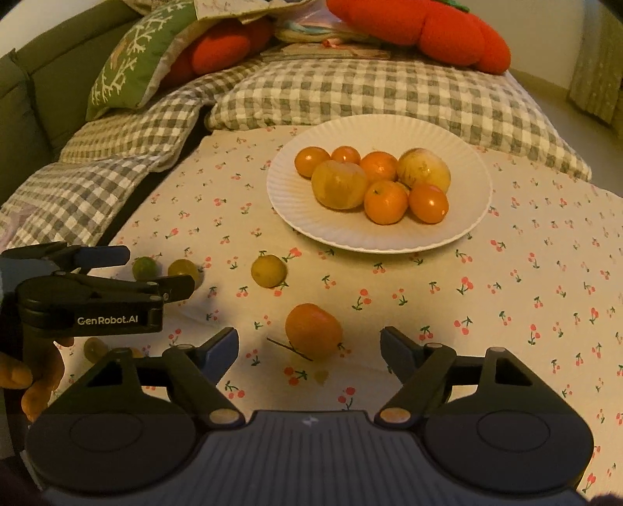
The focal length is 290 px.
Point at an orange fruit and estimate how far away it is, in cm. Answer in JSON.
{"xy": [386, 201], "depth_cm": 22.1}
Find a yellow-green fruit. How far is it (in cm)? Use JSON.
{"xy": [269, 271], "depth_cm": 23.0}
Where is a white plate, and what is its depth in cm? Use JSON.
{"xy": [394, 134], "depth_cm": 29.9}
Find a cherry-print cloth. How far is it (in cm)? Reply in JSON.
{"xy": [533, 283], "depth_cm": 20.4}
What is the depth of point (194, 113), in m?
0.379
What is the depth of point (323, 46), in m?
0.455
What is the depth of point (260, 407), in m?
0.183
